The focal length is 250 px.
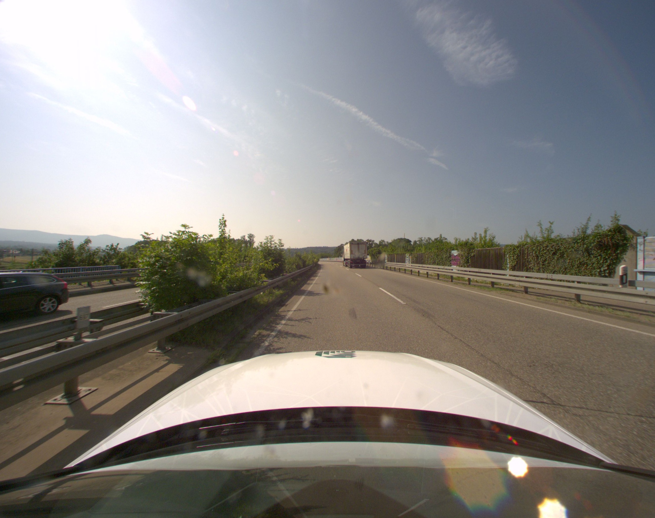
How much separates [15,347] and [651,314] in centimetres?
1200

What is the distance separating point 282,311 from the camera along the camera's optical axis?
24.1ft

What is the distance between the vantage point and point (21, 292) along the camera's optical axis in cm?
756

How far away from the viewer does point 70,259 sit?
19.5 metres

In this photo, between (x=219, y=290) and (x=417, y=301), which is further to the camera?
(x=417, y=301)

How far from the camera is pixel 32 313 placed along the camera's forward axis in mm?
7825

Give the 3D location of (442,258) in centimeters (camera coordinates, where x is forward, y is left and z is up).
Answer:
(2254, -1015, -6)

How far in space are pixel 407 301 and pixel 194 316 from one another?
646 cm

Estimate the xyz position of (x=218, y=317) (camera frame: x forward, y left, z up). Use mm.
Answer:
(5524, 2548, -1331)

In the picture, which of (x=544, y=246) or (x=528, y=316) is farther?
(x=544, y=246)

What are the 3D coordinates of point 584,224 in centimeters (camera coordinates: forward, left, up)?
(1075, -1108, 142)

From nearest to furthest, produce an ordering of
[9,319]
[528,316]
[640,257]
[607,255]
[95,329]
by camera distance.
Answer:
[95,329]
[528,316]
[9,319]
[640,257]
[607,255]

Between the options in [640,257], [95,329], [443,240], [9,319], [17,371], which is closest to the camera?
[17,371]

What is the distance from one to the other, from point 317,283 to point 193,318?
1096cm

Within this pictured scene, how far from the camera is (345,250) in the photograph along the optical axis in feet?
141

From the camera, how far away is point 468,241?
18723 millimetres

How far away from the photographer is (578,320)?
18.5 feet

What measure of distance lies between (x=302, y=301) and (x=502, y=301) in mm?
6778

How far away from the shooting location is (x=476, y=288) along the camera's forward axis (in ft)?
36.5

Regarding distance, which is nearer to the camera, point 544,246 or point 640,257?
point 640,257

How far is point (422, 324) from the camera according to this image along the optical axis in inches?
220

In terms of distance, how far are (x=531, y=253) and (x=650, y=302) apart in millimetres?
7907

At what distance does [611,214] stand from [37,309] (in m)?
23.6
